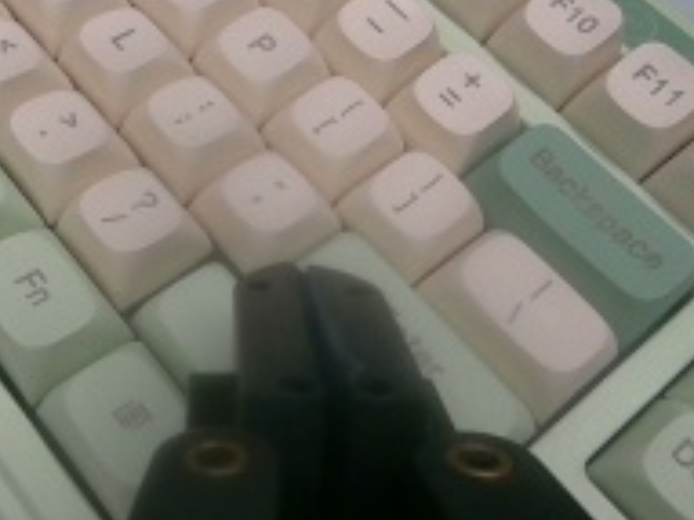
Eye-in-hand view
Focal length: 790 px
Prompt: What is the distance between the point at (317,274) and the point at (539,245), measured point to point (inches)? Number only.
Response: 1.7

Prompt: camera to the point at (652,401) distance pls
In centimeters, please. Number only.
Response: 12.5

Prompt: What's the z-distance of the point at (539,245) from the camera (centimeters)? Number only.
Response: 12.8

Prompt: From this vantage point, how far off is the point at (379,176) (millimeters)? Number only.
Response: 128

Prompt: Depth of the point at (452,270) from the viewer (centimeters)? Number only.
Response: 12.2

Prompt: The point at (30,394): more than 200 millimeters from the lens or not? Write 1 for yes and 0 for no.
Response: 0

